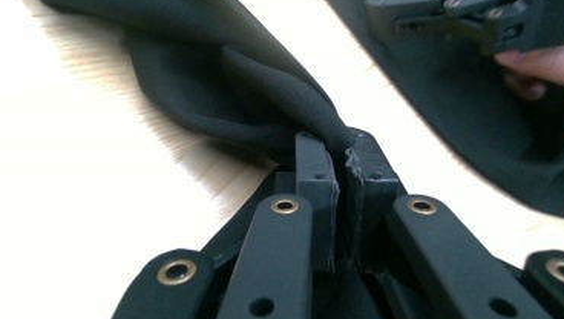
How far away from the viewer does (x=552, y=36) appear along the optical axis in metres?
0.14

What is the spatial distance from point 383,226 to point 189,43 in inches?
3.58

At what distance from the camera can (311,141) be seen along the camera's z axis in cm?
10.1

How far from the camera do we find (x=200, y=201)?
128 mm

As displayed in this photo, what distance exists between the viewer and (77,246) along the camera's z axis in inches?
4.26

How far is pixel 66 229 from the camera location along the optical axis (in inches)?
4.28

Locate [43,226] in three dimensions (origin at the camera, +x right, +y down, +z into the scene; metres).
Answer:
(-0.074, 0.021, 0.107)

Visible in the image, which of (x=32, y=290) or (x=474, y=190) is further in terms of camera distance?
(x=474, y=190)

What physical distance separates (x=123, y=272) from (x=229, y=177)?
0.161ft

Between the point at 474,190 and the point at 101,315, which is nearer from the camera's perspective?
the point at 101,315

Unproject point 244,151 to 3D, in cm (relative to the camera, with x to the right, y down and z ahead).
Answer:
(-1.5, -0.4, 14.0)

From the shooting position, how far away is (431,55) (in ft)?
0.68

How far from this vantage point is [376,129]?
17.6cm

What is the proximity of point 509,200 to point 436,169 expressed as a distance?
55 mm

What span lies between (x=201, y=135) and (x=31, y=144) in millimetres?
56

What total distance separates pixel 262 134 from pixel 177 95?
0.106 feet

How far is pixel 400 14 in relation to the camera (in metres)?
0.17

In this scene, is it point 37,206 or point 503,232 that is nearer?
point 37,206

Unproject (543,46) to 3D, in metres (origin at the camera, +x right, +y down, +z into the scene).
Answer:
(0.123, -0.053, 0.148)

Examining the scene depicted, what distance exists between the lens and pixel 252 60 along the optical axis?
0.11m

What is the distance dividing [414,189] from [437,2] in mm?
97
